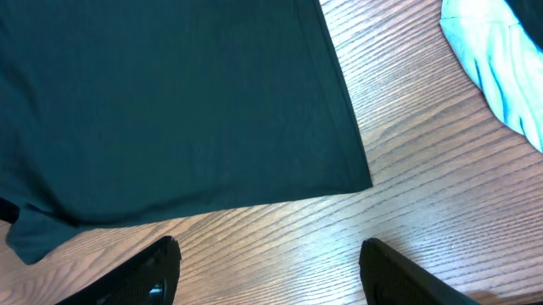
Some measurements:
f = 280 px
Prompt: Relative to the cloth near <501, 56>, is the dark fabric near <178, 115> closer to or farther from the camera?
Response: farther

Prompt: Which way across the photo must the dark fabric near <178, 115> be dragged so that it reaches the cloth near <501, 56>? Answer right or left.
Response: right

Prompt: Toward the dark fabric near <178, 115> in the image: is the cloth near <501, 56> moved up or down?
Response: down

